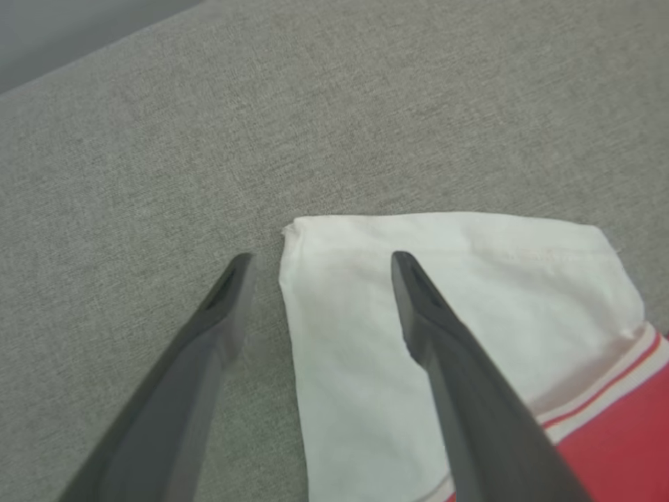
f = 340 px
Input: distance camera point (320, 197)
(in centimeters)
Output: 13.6cm
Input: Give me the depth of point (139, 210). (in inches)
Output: 5.2in
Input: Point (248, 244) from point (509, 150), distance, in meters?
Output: 0.113m
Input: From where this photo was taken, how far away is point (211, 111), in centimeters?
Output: 13.8cm
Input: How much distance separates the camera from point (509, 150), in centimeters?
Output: 14.2cm
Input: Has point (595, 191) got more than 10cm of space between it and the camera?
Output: yes
